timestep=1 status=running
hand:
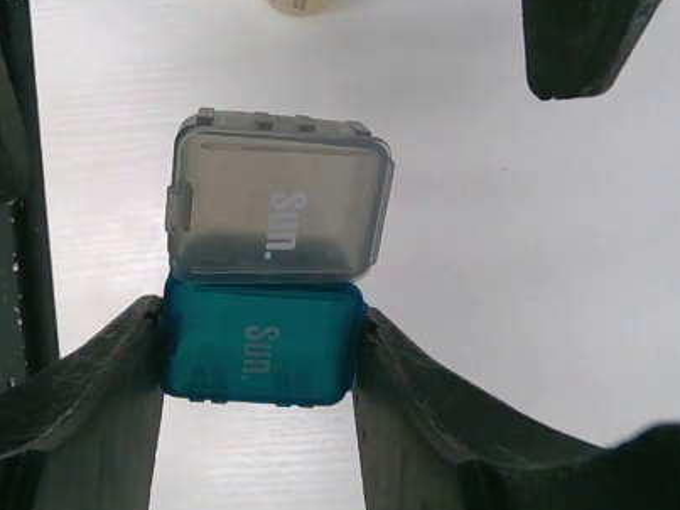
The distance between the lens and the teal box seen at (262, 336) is 12.9 cm.
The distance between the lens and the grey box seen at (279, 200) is 12.0 cm.
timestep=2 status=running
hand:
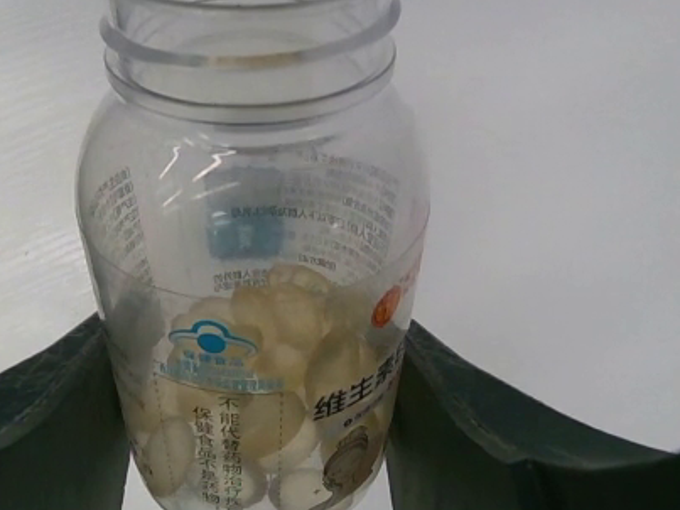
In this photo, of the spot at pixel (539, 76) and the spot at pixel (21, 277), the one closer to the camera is the spot at pixel (21, 277).
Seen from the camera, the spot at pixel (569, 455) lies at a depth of 6.9 cm.
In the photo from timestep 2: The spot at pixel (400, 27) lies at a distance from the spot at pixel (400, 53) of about 1.4 cm.
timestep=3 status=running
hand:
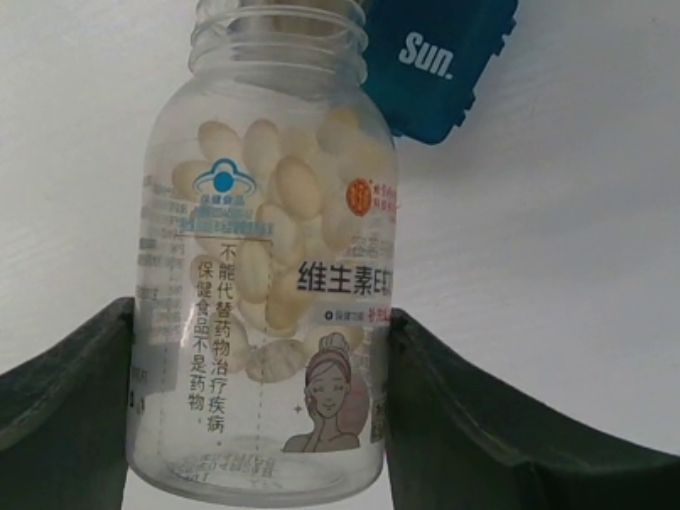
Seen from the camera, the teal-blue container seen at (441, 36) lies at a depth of 14.5 cm.
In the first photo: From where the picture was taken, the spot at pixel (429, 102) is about 37.0 cm away.
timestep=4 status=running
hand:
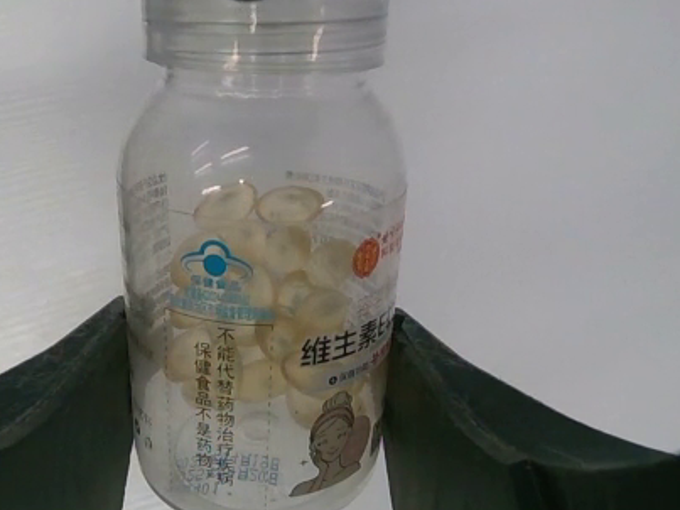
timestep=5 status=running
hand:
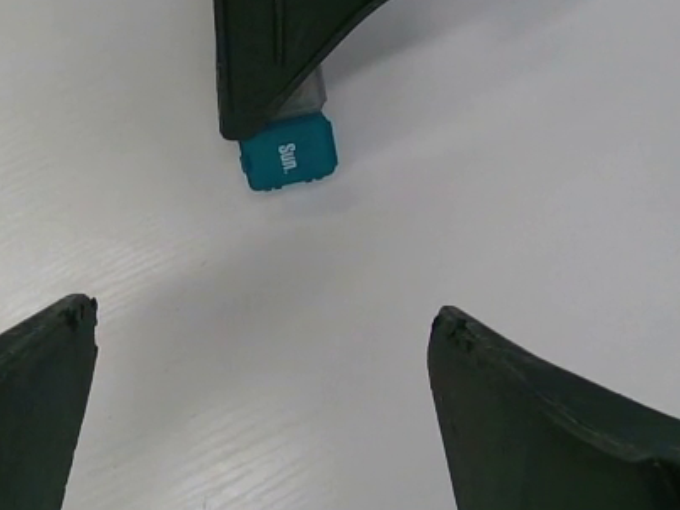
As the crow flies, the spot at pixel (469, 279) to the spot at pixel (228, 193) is 12.7 cm.
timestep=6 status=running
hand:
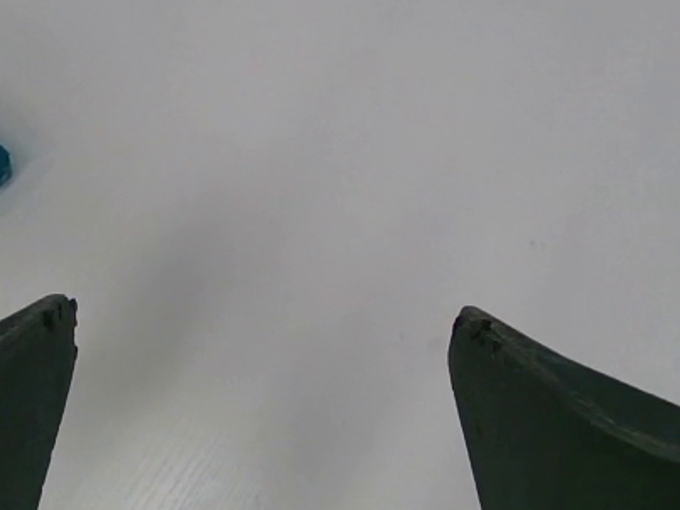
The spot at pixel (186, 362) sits 32.3 cm from the camera.
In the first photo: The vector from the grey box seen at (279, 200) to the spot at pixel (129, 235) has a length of 26.3 cm.
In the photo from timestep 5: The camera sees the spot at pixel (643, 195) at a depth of 36.5 cm.
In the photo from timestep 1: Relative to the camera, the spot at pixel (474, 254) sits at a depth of 37.5 cm.
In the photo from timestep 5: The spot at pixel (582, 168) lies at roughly 35.7 cm from the camera.
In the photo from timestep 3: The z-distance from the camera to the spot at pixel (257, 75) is 11.3 cm.
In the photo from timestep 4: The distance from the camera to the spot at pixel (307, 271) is 10.0 cm.
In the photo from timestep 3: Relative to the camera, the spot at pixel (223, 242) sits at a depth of 10.6 cm.
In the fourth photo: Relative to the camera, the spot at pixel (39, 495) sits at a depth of 8.1 cm.
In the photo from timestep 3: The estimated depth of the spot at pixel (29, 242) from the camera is 20.7 cm.
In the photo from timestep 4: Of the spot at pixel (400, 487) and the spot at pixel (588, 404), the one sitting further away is the spot at pixel (588, 404).
